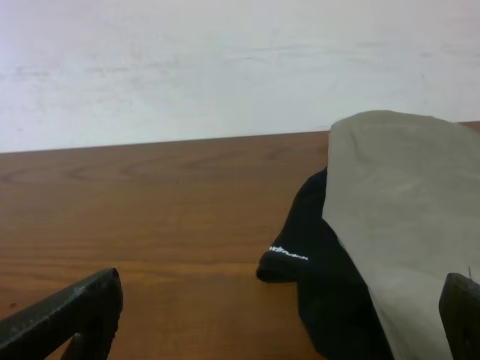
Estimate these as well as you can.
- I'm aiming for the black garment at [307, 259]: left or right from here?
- Right
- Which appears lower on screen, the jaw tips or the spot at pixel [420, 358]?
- The spot at pixel [420, 358]
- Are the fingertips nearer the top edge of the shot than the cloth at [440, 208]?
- No
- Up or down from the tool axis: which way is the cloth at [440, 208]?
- Down
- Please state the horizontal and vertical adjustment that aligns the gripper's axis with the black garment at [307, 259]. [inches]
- Right 0.9in; down 5.0in
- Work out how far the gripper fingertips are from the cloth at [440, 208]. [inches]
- 12.6in
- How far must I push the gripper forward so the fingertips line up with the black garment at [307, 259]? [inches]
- 6.9in
